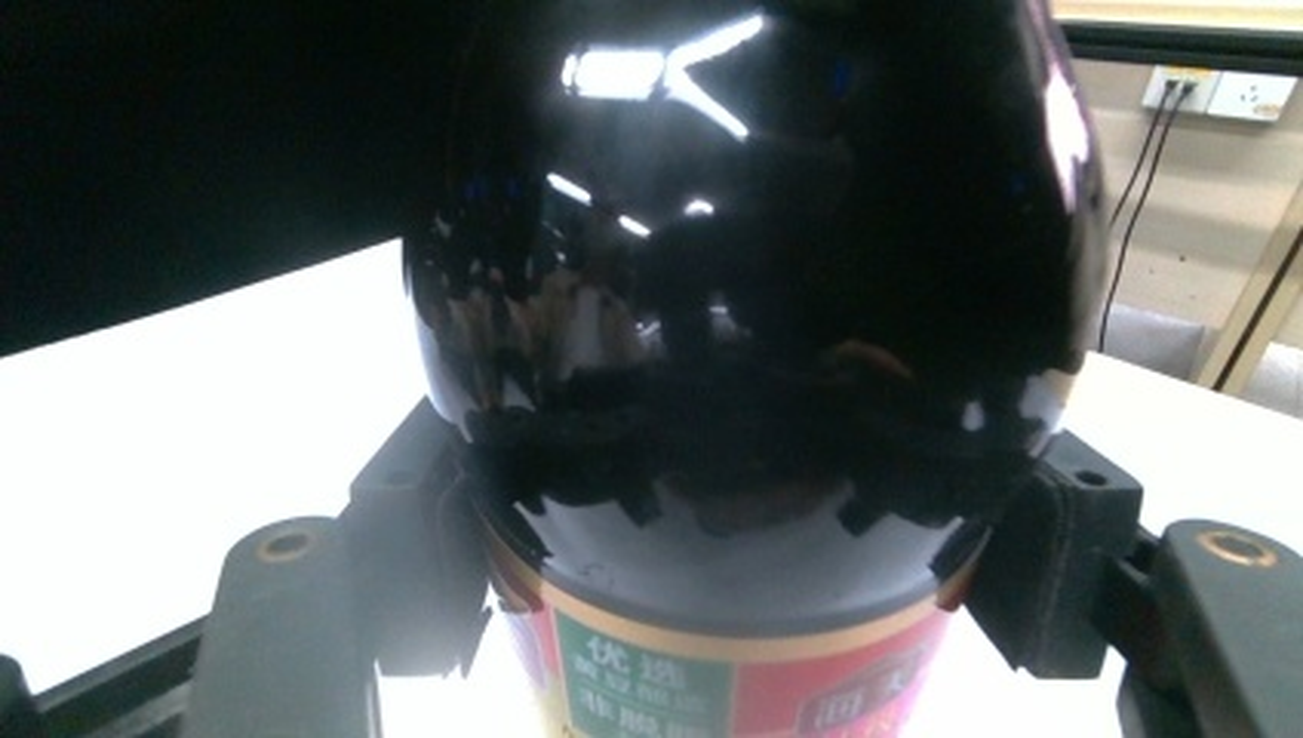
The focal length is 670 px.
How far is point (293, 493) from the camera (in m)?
0.255
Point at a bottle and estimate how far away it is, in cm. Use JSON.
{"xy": [754, 262], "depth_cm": 4.5}
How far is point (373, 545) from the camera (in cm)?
6.9
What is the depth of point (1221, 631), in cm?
5.3
